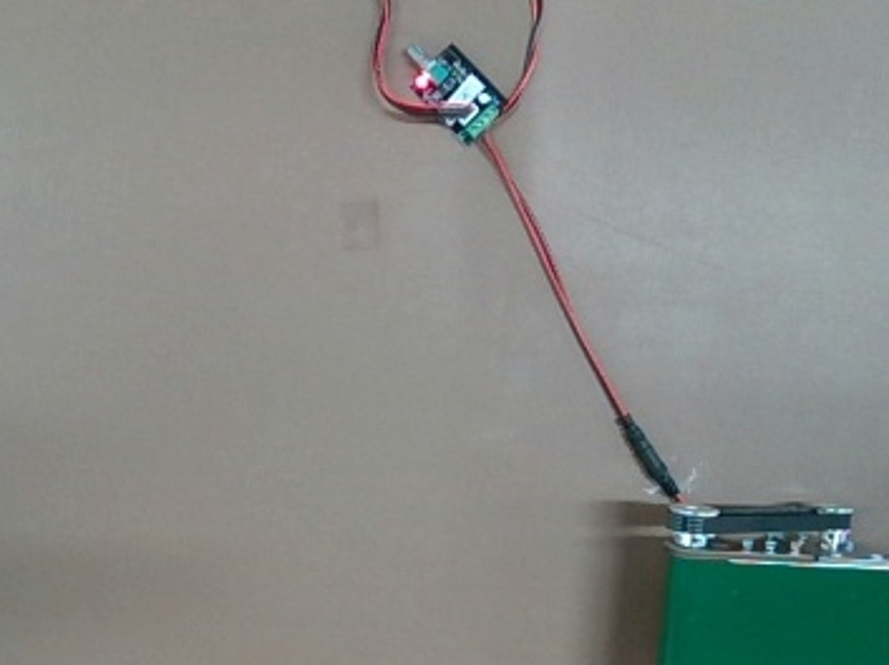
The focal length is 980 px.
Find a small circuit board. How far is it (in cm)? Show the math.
Position in the image: (452, 81)
Opposite edges: (412, 49), (489, 125)
Size in the image = √((489 - 412)² + (125 - 49)²) = 108 px
True size ≈ 6.3 cm
Distance = focal length × true size / size in the image = 980 × 6.3 / 108 = 57.2 cm
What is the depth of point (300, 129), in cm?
57.5
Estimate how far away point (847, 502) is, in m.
0.621
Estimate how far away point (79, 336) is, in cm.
58.2
